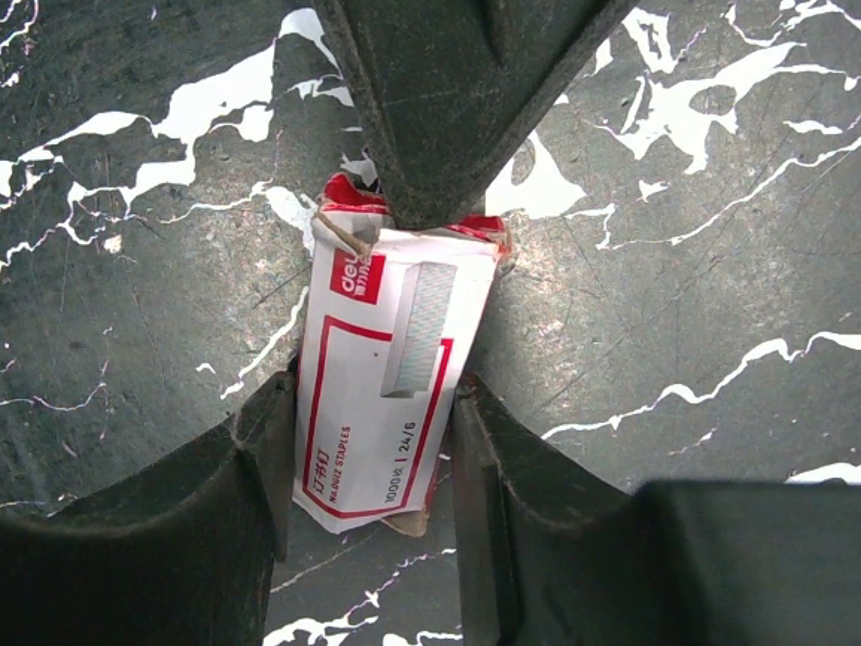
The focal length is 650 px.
Operator: How far back from the lens is the box located at [401, 282]?
Robot: 11.9 cm
Operator: Estimate the box located at [401, 282]'s real width, not how big it looks in the image.
Robot: 3.2 cm
